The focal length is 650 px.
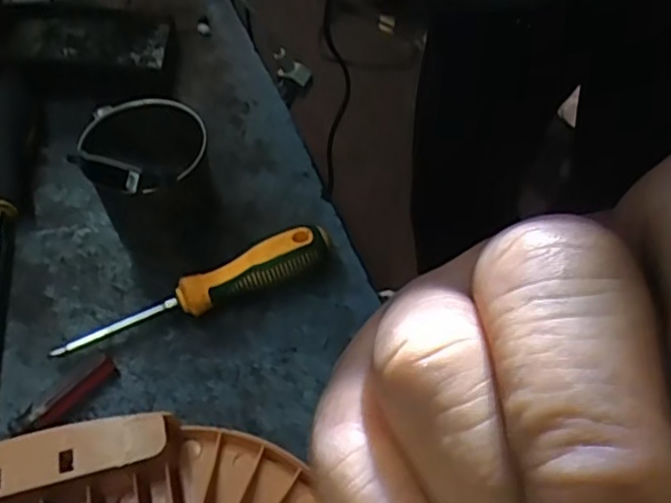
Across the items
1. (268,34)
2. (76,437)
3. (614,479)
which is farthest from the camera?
(268,34)

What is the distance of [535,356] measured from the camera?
87mm

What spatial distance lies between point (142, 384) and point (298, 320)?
0.089 m

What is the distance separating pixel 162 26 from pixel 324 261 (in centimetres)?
25.6

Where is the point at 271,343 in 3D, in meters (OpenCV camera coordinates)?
(-0.035, 0.050, 0.351)

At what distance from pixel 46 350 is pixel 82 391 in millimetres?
41

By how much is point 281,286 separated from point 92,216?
0.133m

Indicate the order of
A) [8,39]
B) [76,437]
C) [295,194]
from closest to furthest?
[76,437]
[295,194]
[8,39]

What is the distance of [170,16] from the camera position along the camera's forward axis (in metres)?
0.501

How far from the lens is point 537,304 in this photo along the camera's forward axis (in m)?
0.090

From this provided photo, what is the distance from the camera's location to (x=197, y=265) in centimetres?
38.0

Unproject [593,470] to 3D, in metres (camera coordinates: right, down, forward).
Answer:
(0.031, 0.026, 0.078)

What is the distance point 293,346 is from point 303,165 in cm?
13.2

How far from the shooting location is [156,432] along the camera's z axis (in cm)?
24.4

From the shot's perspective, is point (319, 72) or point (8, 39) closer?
point (8, 39)

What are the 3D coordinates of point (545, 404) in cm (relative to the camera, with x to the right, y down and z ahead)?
(2.7, 1.9, 8.3)

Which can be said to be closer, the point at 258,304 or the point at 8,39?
the point at 258,304

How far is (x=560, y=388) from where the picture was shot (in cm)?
8.3

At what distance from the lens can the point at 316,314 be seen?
0.363 m

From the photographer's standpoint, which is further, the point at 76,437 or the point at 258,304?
the point at 258,304

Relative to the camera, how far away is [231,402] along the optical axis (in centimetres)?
33.3

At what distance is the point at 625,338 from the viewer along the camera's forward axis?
3.38 inches

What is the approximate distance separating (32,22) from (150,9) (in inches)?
3.39
